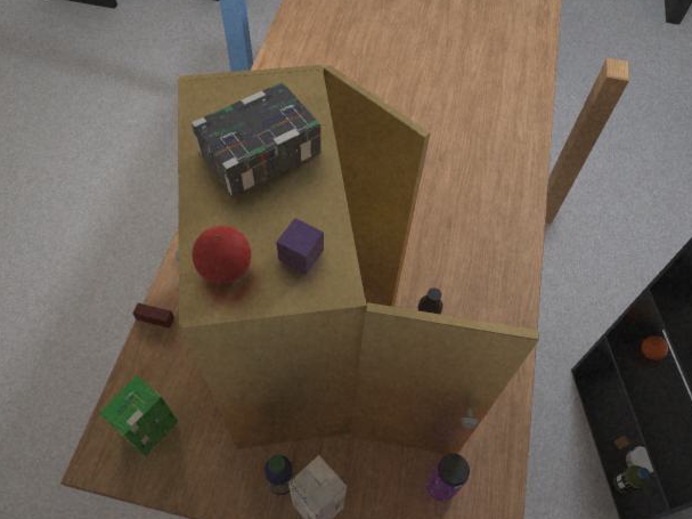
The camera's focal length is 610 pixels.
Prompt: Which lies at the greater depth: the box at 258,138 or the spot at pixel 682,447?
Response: the spot at pixel 682,447

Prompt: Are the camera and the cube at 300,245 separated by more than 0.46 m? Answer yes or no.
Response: yes

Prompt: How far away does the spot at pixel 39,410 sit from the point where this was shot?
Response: approximately 2.0 m

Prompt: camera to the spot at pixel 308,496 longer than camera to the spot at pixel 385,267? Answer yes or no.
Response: no

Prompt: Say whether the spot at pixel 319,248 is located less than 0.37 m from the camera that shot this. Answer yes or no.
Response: no

